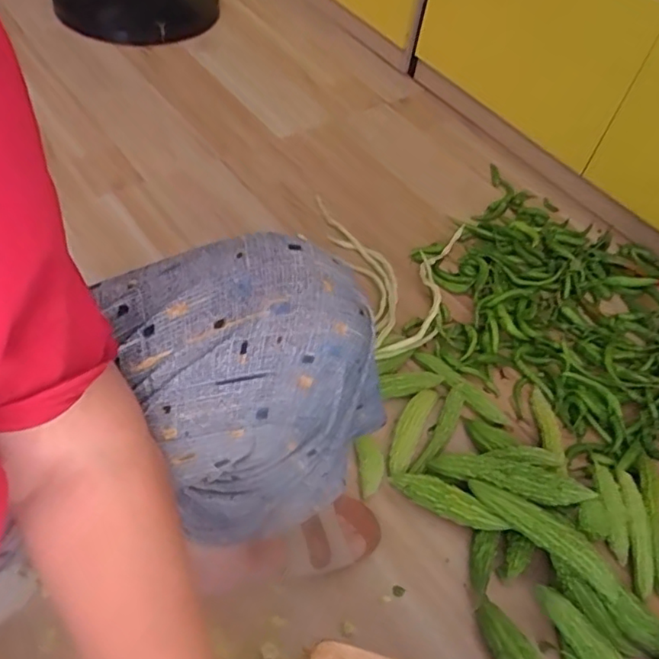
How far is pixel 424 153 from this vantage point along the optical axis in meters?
1.12

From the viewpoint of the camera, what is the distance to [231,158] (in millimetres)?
1149

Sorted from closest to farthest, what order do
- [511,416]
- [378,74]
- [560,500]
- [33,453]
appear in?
[33,453]
[560,500]
[511,416]
[378,74]

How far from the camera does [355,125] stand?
3.935 ft

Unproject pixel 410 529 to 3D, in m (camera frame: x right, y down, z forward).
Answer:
(0.103, 0.254, 0.739)

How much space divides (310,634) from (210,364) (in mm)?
433

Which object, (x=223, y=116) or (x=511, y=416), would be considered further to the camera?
(x=223, y=116)

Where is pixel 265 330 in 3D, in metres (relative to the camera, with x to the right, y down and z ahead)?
(-0.038, 0.001, 0.344)

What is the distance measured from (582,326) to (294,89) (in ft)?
2.67

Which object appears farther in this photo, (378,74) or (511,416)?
(378,74)

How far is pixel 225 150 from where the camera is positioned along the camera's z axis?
1.16 metres

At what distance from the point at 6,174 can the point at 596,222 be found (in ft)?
3.62

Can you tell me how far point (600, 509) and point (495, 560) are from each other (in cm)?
13.8

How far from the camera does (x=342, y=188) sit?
109.6cm

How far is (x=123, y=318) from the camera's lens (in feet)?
1.18

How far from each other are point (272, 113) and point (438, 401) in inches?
29.85

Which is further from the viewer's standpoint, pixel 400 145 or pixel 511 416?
pixel 400 145

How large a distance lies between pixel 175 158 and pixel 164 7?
0.66 metres

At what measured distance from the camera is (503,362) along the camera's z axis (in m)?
0.89

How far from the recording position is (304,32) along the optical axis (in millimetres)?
1500

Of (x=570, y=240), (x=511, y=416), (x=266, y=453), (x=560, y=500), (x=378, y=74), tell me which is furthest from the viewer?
(x=378, y=74)

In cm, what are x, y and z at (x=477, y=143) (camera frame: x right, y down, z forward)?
(30.5, -38.6, 120.6)

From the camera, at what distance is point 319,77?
130.5cm
